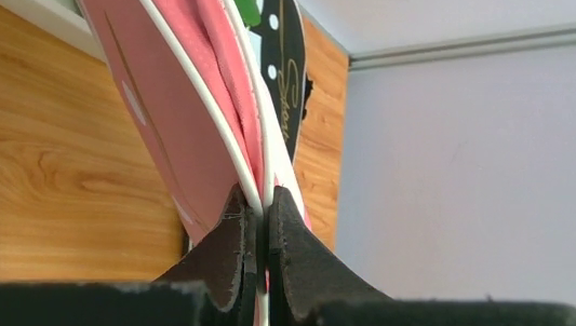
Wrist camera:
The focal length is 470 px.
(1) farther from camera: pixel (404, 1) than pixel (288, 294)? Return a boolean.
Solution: true
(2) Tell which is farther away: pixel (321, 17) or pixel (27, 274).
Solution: pixel (321, 17)
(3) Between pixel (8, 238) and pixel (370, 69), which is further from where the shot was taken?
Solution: pixel (370, 69)
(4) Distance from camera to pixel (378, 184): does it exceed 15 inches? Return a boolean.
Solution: true
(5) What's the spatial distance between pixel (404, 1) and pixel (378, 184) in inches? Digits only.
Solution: 13.7
